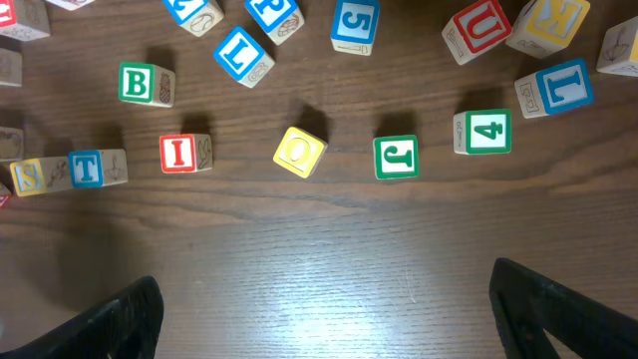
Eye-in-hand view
Were this image turned on its side clockwise, would the yellow-faced cube at (302, 148) be shown above or below the green-faced cube at (481, 126)?
above

A point further along the ray from the yellow-faced cube at (302, 148) past the green-faced cube at (481, 126) lies on which side of the green-faced cube at (481, 126), left or right?
right

